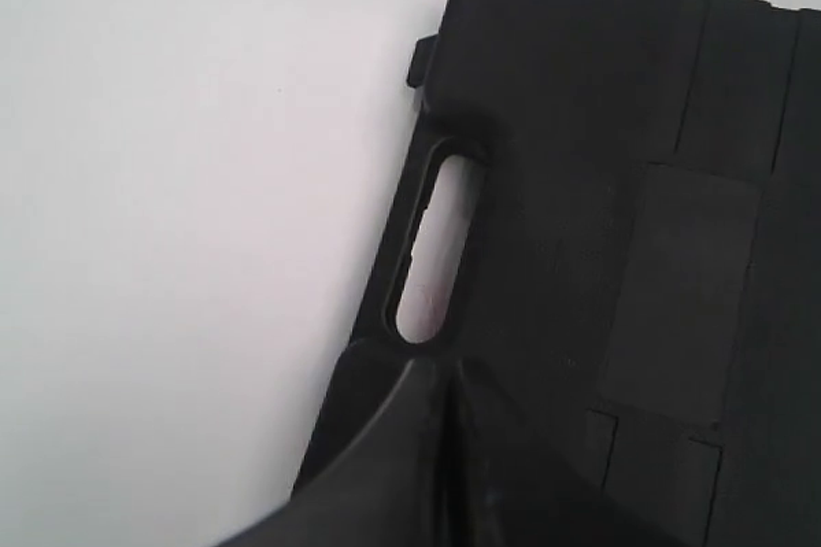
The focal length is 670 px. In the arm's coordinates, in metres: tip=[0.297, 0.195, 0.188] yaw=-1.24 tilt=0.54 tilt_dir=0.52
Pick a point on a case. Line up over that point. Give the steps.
Case: pixel (631, 200)
Where the gripper would land: (472, 409)
Offset right in the picture ≈ 0.062 m
Offset up in the picture ≈ 0.083 m
Picture right, in the arm's axes = (cos(yaw), sin(yaw)) = (cos(-1.24), sin(-1.24)) = (0.325, -0.946)
Picture up, in the arm's axes = (-sin(yaw), cos(yaw)) = (0.946, 0.325)
Move = offset right × picture right + offset up × picture up = 0.062 × (0.325, -0.946) + 0.083 × (0.946, 0.325) = (0.099, -0.032) m
Target = tip + move = (0.297, 0.195) + (0.099, -0.032) = (0.396, 0.163) m
Distance to move = √(0.099² + (-0.032)²) = 0.104 m
Lined up to begin with (within 0.02 m)? 0.104 ≥ 0.02, so no
